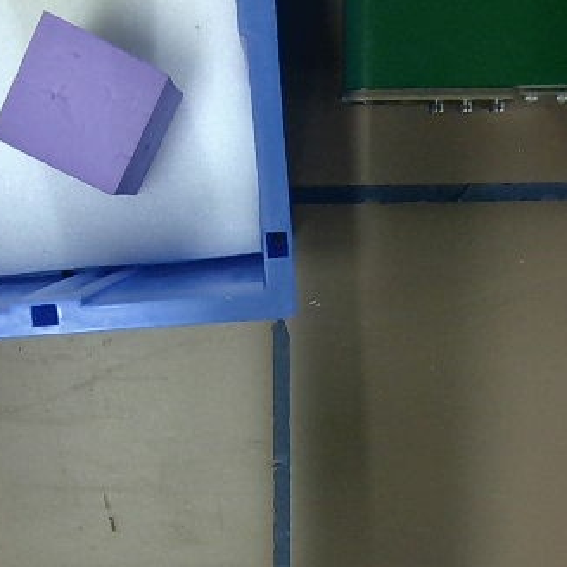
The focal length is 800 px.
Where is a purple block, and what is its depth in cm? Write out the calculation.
Location: (89, 108)
Endpoints: (59, 167), (117, 47)
Size in the image = sqrt((117 - 59)^2 + (167 - 47)^2) = 133 px
Real size ≈ 5.8 cm
Depth = focal length * real size / size in the image = 800 * 5.8 / 133 = 34.9 cm
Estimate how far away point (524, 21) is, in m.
0.365
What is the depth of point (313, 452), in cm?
47.6
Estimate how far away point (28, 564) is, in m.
0.490
